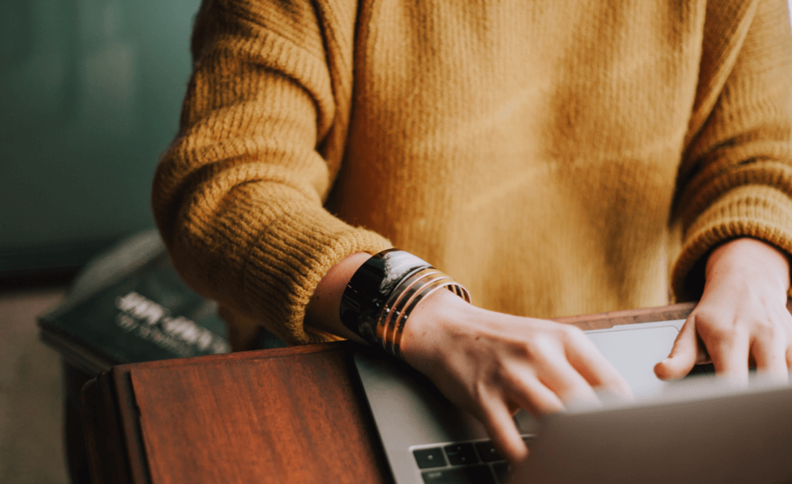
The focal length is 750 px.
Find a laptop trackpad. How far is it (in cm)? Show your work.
Pixel: (636, 353)
Opposite edges: (589, 331), (666, 384)
Apparent size = √((666 − 589)² + (384 − 331)²) = 93 px
Real size ≈ 6.5 cm
Distance from the camera = focal length × real size ÷ apparent size = 750 × 6.5 ÷ 93 = 52.4 cm
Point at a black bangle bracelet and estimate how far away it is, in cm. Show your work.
Pixel: (390, 296)
Opposite edges: (347, 326), (434, 267)
Apparent size = √((434 − 347)² + (326 − 267)²) = 105 px
Real size ≈ 7.1 cm
Distance from the camera = focal length × real size ÷ apparent size = 750 × 7.1 ÷ 105 = 50.7 cm
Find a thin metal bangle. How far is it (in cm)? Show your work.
Pixel: (417, 301)
Opposite edges: (390, 351), (455, 281)
Apparent size = √((455 − 390)² + (351 − 281)²) = 96 px
Real size ≈ 6.5 cm
Distance from the camera = focal length × real size ÷ apparent size = 750 × 6.5 ÷ 96 = 50.8 cm
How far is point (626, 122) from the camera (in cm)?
73.5
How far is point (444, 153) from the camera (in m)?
0.699
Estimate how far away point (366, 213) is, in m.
0.742
